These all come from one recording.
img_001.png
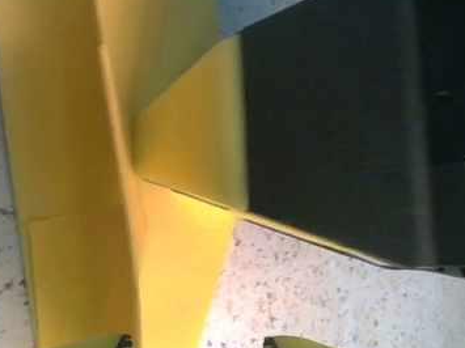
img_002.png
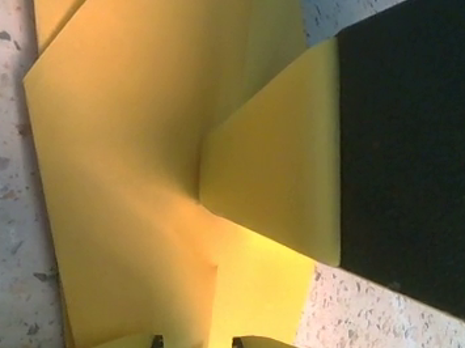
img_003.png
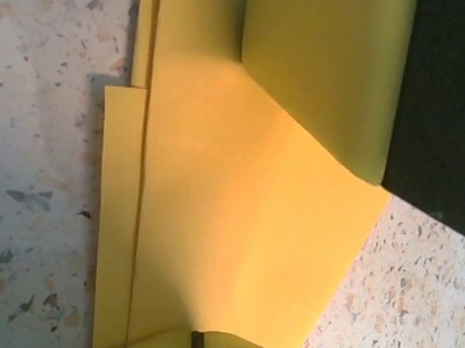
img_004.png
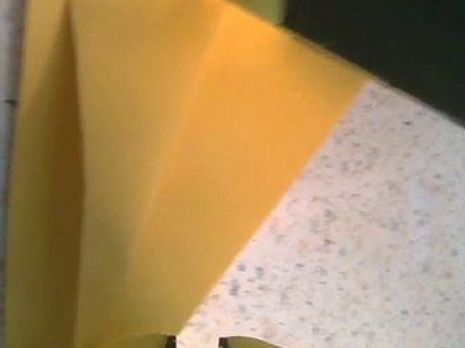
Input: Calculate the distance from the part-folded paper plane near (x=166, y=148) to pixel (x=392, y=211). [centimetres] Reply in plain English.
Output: A string stretched from the part-folded paper plane near (x=166, y=148) to pixel (x=392, y=211) would measure 10.8 cm.
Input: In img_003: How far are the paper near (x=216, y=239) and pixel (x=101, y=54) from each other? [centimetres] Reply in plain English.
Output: In the real scene, the paper near (x=216, y=239) and pixel (x=101, y=54) are separated by 4.0 cm, point to point.
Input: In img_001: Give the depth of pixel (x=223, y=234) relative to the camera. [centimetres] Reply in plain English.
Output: The range from the camera to pixel (x=223, y=234) is 17.8 cm.
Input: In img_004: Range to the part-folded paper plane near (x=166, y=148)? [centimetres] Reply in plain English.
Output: The photo places the part-folded paper plane near (x=166, y=148) at a depth of 11.2 cm.
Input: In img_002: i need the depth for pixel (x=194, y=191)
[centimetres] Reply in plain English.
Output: The distance from the camera to pixel (x=194, y=191) is 11.2 cm.
